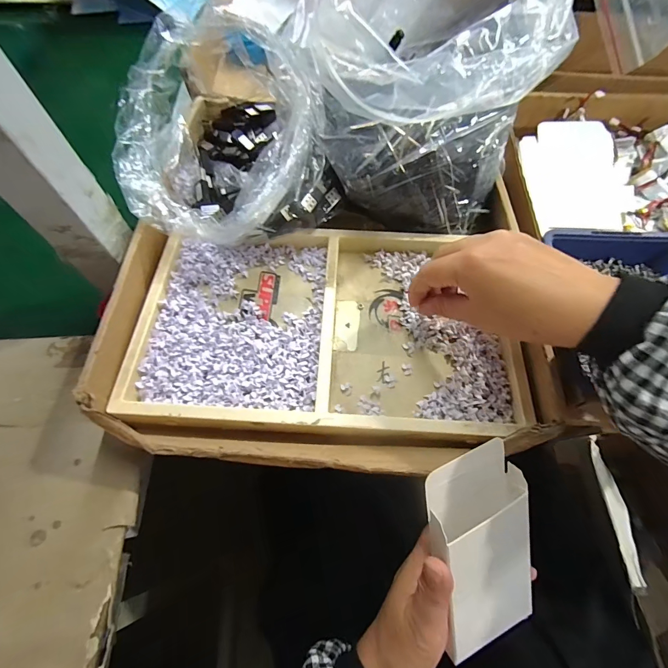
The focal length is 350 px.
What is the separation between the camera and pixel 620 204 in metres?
0.366

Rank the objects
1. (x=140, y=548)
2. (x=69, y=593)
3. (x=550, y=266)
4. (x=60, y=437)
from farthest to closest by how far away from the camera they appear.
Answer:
(x=140, y=548)
(x=60, y=437)
(x=69, y=593)
(x=550, y=266)

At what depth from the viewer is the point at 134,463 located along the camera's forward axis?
10.92 inches

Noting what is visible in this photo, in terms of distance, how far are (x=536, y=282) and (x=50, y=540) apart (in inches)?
14.82

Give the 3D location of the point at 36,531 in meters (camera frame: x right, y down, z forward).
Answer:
(-0.218, 0.144, 0.254)

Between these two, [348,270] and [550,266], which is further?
[348,270]

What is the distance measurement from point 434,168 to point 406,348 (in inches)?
6.31

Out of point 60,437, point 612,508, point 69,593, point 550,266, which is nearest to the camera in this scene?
point 550,266

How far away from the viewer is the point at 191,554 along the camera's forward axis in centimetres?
80.5

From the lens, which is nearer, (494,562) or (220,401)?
(494,562)

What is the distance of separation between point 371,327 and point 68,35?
85.4cm

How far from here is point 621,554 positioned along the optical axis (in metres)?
0.566

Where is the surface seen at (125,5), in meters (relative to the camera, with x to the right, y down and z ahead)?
(-0.390, -0.617, 0.650)

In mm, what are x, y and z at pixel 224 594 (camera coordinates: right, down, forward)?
(-250, 595, 792)

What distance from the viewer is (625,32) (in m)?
0.350

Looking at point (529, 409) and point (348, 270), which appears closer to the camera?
point (529, 409)

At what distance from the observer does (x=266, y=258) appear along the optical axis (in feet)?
1.155

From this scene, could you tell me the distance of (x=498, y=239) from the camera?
222 millimetres

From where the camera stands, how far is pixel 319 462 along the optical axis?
24.4 centimetres

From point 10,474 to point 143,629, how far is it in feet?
1.915

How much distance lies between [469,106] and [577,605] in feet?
1.608

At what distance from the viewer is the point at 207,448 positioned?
9.78 inches

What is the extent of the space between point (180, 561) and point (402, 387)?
2.563 ft
